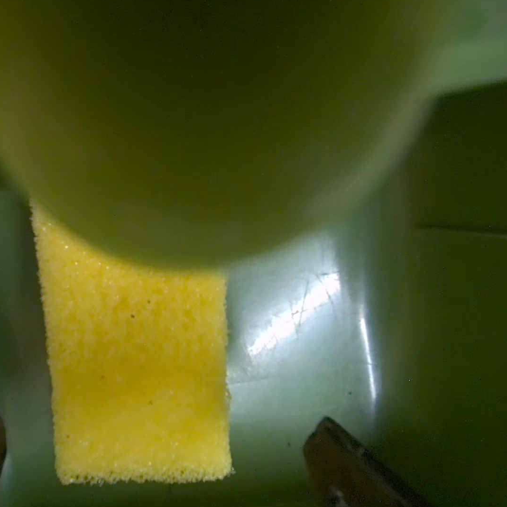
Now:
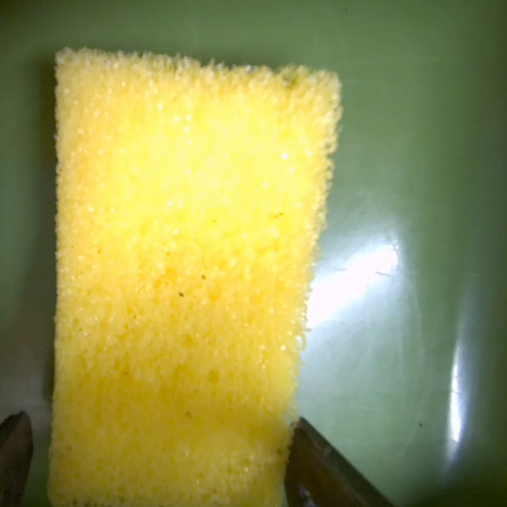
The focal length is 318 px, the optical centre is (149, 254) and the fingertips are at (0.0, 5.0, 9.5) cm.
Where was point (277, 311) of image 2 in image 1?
[203, 320]
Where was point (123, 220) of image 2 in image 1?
[85, 269]
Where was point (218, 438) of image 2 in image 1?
[176, 417]
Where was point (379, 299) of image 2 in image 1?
[299, 298]
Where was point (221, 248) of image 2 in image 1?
[156, 280]
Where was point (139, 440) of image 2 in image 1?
[117, 425]
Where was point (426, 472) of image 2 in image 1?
[360, 433]
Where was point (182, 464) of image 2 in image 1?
[152, 439]
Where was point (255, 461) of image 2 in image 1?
[206, 430]
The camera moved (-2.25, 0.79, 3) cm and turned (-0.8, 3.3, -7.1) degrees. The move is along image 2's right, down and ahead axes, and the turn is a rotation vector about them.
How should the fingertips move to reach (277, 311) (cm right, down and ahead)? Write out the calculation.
Same point in image 1: (203, 320)
Lens distortion: small
With the camera's turn undone = (203, 320) rotated by (0.8, -3.3, 7.1) degrees = (176, 320)
Parallax in x = 176 - 277 = -101 px
Pixels from centre = 176 - 149 = 27 px
Depth = (focal length · move right - pixels from centre · move ahead) / parallax = (318 · (-2.25) - 27 · 3) / (-101) = (-715.5 - 81) / (-101) = -796.5 / (-101) = 7.9 cm
Right of the camera = (x - centre x) · depth / focal length = (277 - 149) · 7.9 / 318 = 3.2 cm
Down from the camera = (y - centre y) · depth / focal length = (311 - 254) · 7.9 / 318 = 1.4 cm
Offset = (right, down, depth) - fingertips = (3.2, 1.4, 7.9) - (0.0, 5.0, 9.5) = (3.2, -3.6, -1.6) cm
Between the fingers? no
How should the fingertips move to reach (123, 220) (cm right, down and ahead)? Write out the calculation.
Same point in image 1: (85, 269)
Lens distortion: small
With the camera's turn undone = (85, 269) rotated by (0.8, -3.3, 7.1) degrees = (65, 255)
Parallax in x = 65 - 123 = -58 px
Pixels from centre = 65 - 149 = -84 px
Depth = (focal length · move right - pixels from centre · move ahead) / parallax = (318 · (-2.25) - (-84) · 3) / (-58) = (-715.5 - (-252)) / (-58) = -463.5 / (-58) = 8.0 cm
Right of the camera = (x - centre x) · depth / focal length = (123 - 149) · 8.0 / 318 = -0.7 cm
Down from the camera = (y - centre y) · depth / focal length = (220 - 254) · 8.0 / 318 = -0.9 cm
Offset = (right, down, depth) - fingertips = (-0.7, -0.9, 8.0) - (0.0, 5.0, 9.5) = (-0.7, -5.9, -1.5) cm
Between the fingers? no
